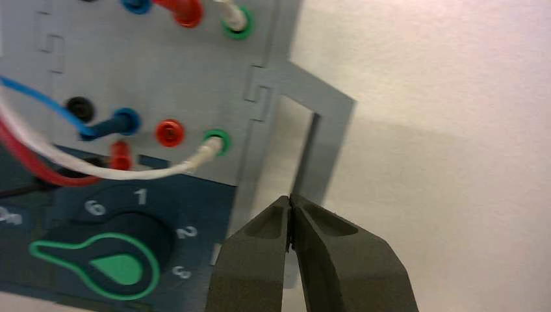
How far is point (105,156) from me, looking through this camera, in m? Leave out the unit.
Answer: 0.145
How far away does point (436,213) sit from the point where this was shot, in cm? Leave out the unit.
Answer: 24.7
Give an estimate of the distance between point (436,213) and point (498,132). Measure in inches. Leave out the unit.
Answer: 3.3
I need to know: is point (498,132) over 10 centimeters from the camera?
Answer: yes
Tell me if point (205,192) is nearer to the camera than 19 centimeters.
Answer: yes
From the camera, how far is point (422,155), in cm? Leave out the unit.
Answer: 23.2
